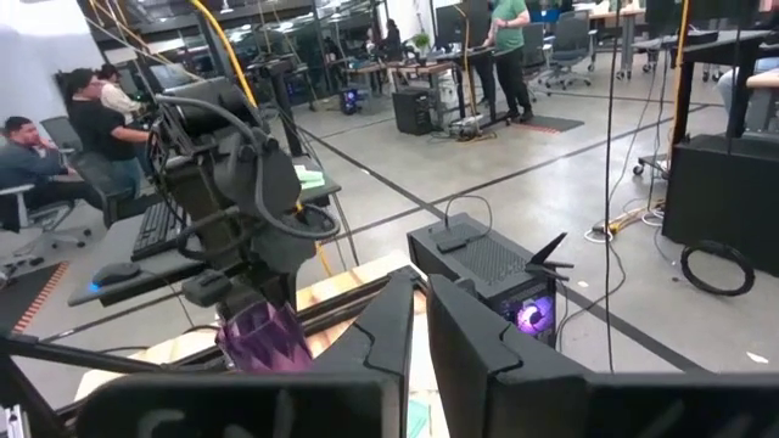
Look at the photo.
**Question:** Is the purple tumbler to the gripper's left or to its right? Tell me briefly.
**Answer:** Left, judging by the image.

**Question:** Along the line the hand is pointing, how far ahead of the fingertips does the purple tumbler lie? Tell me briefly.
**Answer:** Something like 267 mm.

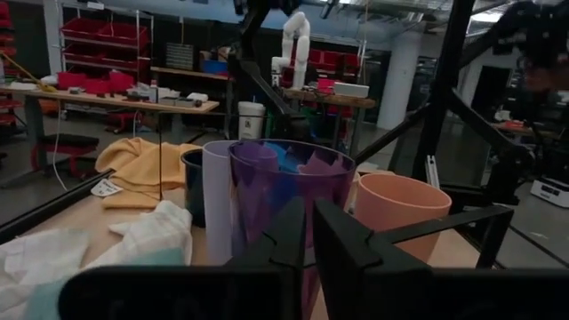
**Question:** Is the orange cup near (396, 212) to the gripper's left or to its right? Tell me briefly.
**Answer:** Right, judging by the image.

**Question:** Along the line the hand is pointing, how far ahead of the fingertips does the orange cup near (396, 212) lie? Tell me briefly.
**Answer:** Something like 109 mm.

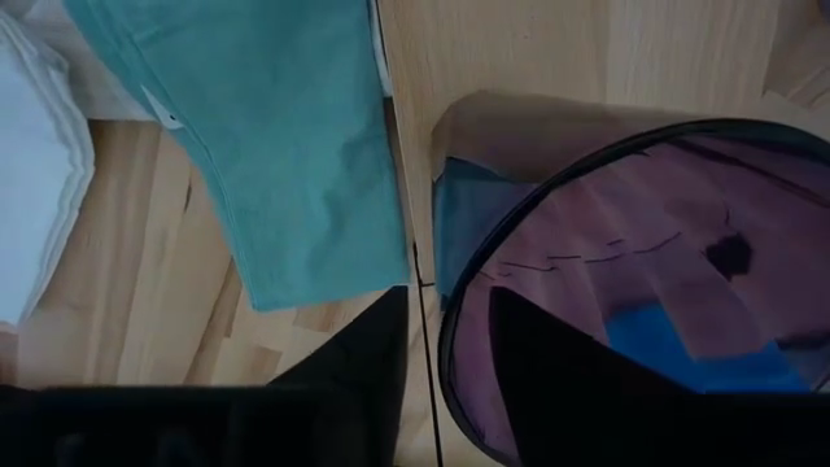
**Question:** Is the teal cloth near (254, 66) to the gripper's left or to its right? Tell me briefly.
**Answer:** Left, judging by the image.

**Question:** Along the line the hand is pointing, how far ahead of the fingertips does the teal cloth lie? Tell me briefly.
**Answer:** Something like 124 mm.

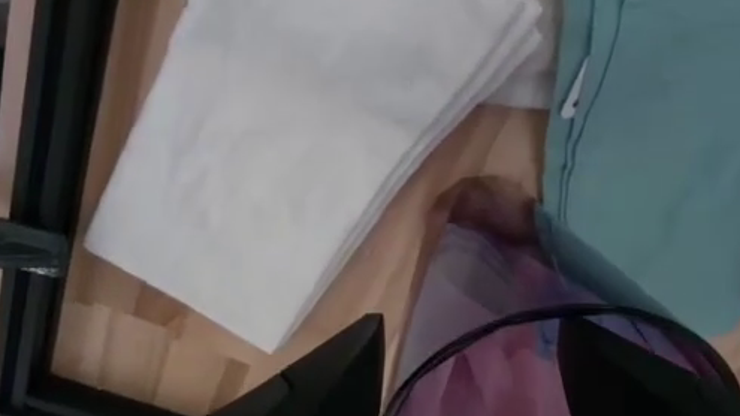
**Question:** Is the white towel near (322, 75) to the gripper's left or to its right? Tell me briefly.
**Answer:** Left, judging by the image.

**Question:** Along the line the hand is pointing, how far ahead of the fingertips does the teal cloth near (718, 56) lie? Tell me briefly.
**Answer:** Something like 112 mm.

